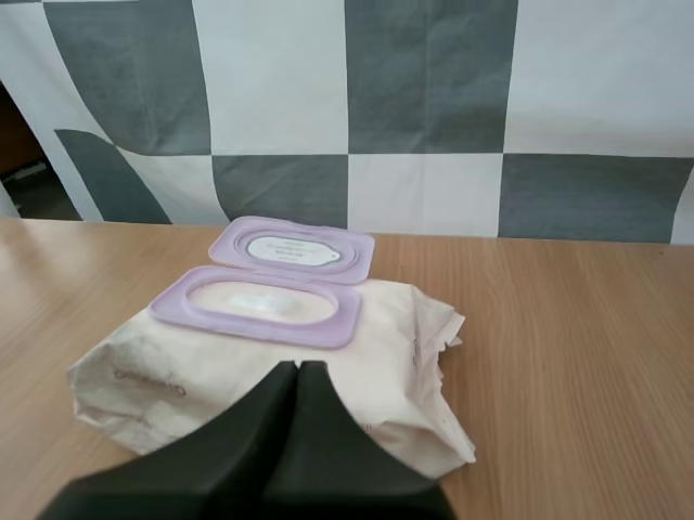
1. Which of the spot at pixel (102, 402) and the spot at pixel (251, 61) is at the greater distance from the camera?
The spot at pixel (251, 61)
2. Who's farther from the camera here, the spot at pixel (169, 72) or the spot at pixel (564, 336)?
The spot at pixel (169, 72)
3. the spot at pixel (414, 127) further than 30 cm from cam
Yes
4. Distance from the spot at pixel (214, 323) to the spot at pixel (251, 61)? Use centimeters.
Approximately 32.5 cm
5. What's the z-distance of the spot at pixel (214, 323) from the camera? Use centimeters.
Approximately 21.5 cm
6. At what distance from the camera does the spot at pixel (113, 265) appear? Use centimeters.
Approximately 43.6 cm
